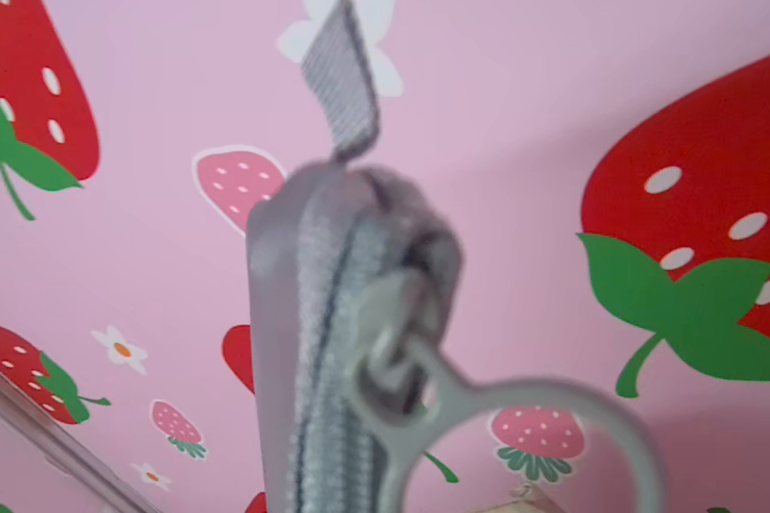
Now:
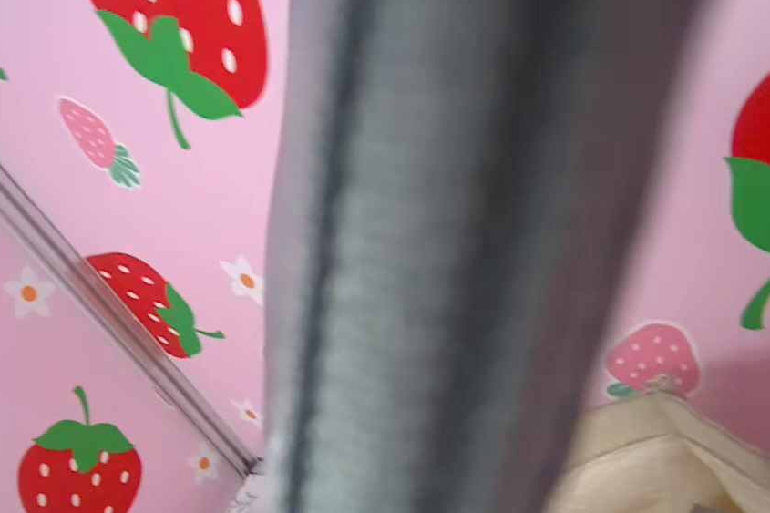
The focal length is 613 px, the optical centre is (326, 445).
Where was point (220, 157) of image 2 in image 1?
[68, 227]
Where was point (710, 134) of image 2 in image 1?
[560, 209]
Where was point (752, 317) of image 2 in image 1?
[626, 386]
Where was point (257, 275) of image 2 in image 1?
[131, 344]
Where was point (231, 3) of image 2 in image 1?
[46, 72]
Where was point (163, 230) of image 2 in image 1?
[26, 300]
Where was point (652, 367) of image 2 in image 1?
[537, 433]
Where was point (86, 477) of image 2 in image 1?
out of view
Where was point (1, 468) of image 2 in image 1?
out of view
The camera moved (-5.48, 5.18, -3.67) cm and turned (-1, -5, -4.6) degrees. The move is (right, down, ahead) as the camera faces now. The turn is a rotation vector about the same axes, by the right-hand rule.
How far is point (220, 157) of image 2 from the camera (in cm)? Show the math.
Match in image 1: (68, 227)
Lens distortion: small, but non-square pixels can throw off triangulation
Depth by eye ≈ 53.5 cm
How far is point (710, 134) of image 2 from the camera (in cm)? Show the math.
Match in image 1: (560, 209)
Lens distortion: small, but non-square pixels can throw off triangulation
Depth by eye ≈ 32.4 cm
